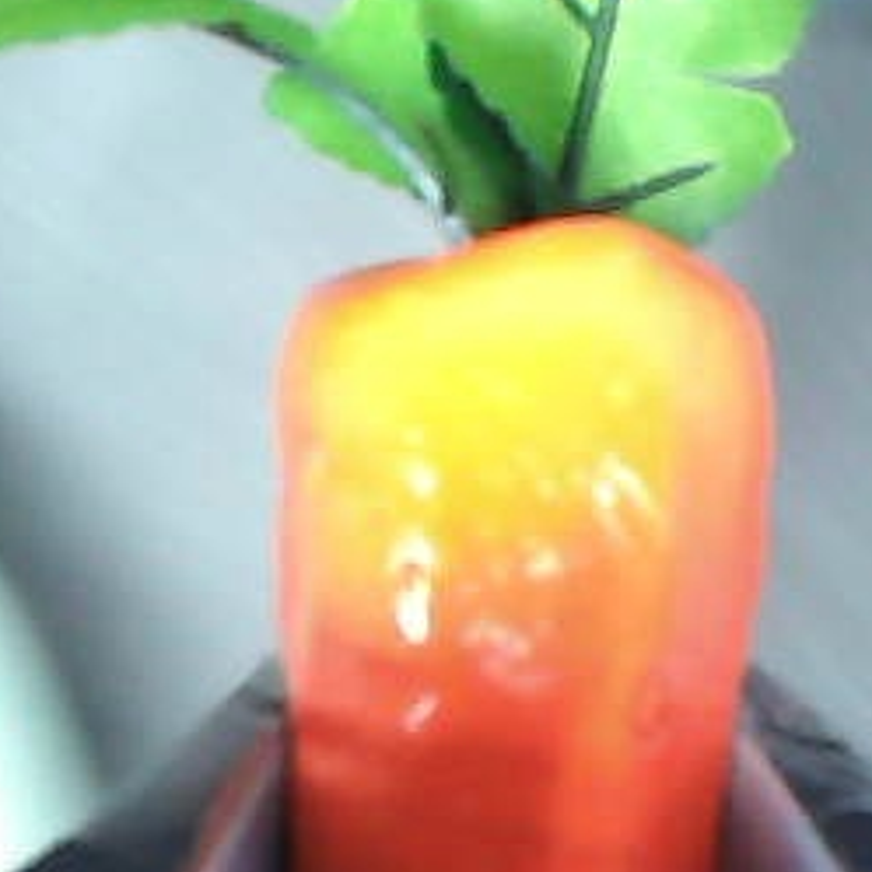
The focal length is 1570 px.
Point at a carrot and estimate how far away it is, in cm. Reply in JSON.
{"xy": [523, 421], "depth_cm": 9.7}
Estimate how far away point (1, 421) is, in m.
0.204
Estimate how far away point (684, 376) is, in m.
0.099
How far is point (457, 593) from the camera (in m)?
0.097
